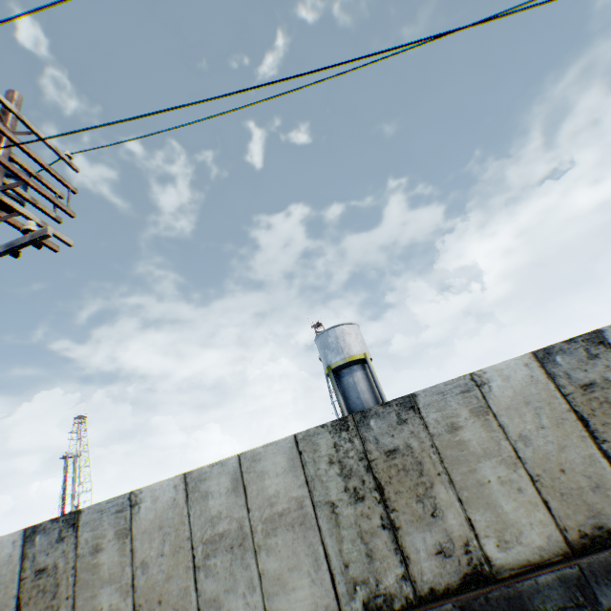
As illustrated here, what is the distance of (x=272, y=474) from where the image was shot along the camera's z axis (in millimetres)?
5945

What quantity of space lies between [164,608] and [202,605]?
0.73 meters

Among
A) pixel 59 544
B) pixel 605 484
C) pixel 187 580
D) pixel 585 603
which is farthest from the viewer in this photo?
pixel 59 544

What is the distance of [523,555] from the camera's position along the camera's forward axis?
15.6 feet

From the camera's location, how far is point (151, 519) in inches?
238

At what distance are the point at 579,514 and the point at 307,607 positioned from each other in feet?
15.1

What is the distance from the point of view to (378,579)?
4.97 metres

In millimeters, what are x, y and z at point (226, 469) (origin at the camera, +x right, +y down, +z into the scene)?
(-1587, 3299, 6156)

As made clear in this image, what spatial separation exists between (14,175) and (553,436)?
9949 mm

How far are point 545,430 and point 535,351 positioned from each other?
1416mm

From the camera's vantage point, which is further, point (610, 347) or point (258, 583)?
point (610, 347)

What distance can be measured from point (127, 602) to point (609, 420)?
29.9 ft

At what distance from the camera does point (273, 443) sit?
6176 millimetres

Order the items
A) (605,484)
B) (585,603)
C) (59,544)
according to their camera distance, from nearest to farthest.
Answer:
(585,603) < (605,484) < (59,544)

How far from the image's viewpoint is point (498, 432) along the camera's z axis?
5.46 m

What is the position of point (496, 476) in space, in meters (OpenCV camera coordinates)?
(3.26, 2.92, 5.21)

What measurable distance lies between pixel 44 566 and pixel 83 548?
0.87 m

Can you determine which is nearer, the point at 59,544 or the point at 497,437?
the point at 497,437

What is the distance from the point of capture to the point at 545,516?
4.88 meters

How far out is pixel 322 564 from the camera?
5.20 m

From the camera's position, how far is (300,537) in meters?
5.43

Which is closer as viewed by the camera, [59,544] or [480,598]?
[480,598]

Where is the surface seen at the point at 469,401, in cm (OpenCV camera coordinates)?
(309, 181, 577)
